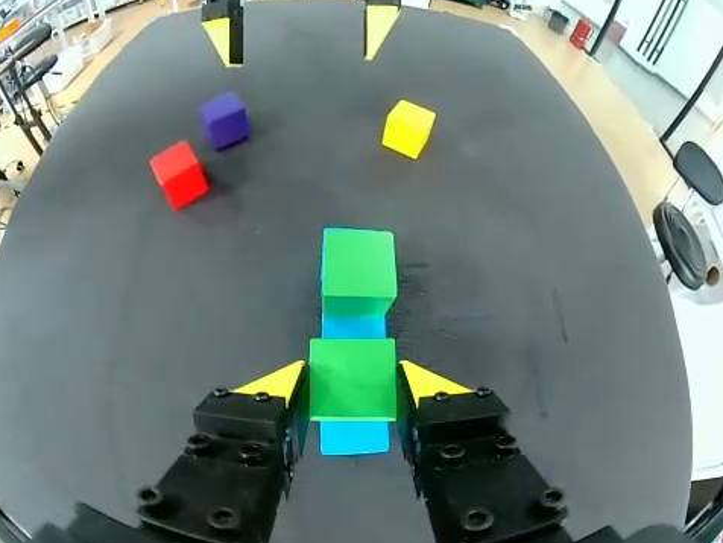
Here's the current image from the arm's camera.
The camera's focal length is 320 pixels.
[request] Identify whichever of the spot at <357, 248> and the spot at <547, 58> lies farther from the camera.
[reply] the spot at <547, 58>
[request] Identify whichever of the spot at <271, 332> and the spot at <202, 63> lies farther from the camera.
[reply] the spot at <202, 63>
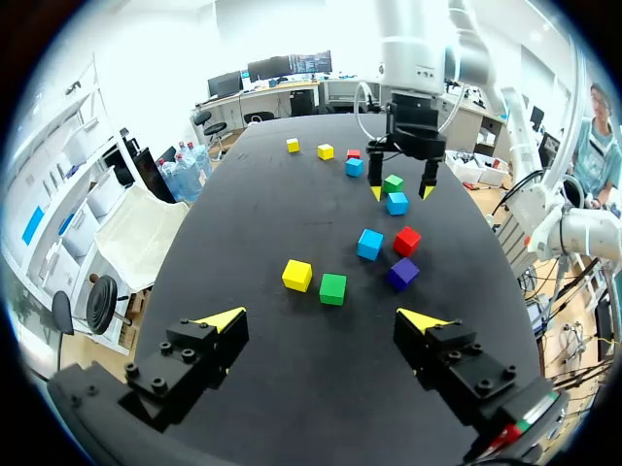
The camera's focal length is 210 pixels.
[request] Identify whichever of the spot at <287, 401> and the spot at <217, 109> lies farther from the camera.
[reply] the spot at <217, 109>
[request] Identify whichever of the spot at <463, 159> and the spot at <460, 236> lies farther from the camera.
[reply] the spot at <463, 159>
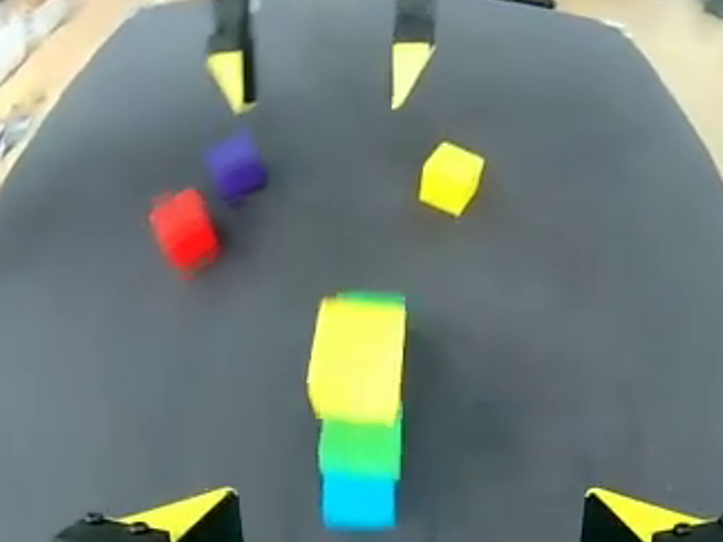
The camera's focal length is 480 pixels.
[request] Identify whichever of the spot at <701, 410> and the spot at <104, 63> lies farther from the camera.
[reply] the spot at <104, 63>
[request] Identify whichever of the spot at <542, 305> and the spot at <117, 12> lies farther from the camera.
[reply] the spot at <117, 12>
